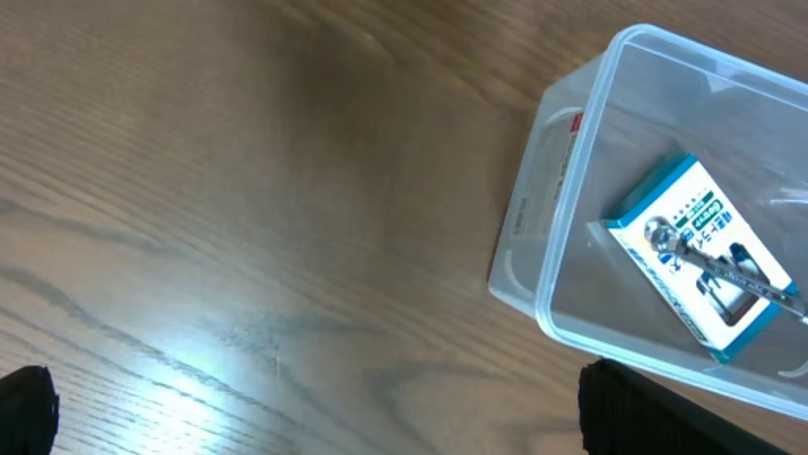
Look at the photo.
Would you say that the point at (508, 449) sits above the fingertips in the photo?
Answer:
No
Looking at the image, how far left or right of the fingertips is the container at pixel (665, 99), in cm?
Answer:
Right by 25.1 cm
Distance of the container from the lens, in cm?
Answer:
Approx. 38.6 cm
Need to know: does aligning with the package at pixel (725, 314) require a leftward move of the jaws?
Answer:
No
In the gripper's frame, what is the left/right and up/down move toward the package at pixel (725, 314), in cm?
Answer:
Right by 28.0 cm; down by 15.8 cm
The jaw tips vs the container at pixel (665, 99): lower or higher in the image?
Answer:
Lower
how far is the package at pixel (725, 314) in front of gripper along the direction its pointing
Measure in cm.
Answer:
Approx. 22.2 cm
